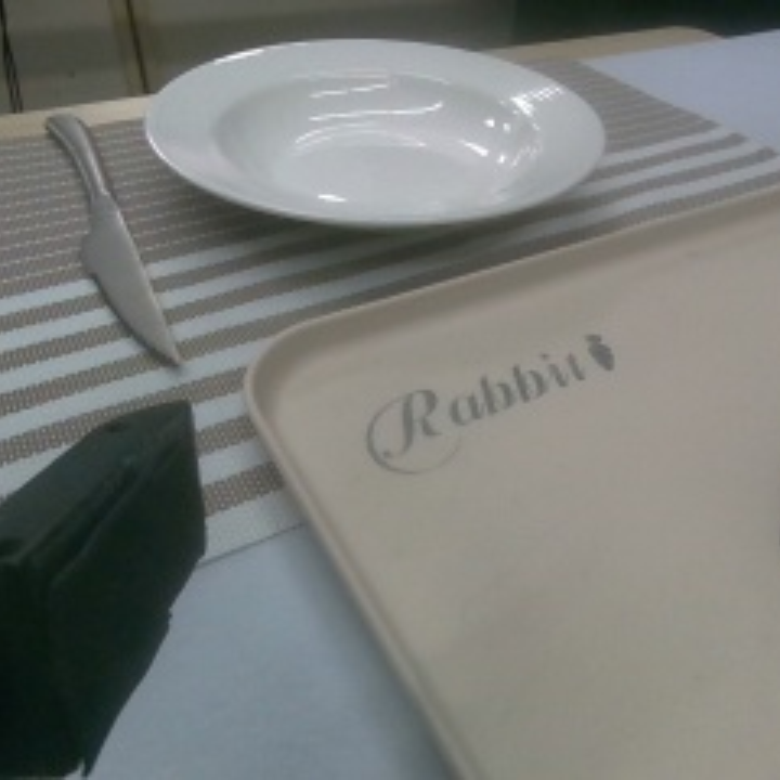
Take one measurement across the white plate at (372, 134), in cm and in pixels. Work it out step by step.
True size ≈ 20.2 cm
Edges: (147, 133), (602, 133)
Size in pixels = 602 - 147 = 455 px
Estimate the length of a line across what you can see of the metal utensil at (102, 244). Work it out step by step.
True size ≈ 2.0 cm
Edges: (81, 253), (129, 233)
Size in pixels = √((129 - 81)² + (253 - 233)²) = 52 px
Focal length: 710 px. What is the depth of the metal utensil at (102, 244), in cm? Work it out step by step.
Distance = focal length · true size / size in pixels = 710 · 2.0 / 52 = 27.3 cm
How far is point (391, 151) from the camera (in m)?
0.364
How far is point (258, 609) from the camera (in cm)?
17.6
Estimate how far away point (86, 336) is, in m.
0.249
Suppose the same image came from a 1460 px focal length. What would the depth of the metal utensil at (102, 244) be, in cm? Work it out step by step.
Distance = focal length · true size / size in pixels = 1460 · 2.0 / 52 = 56.2 cm
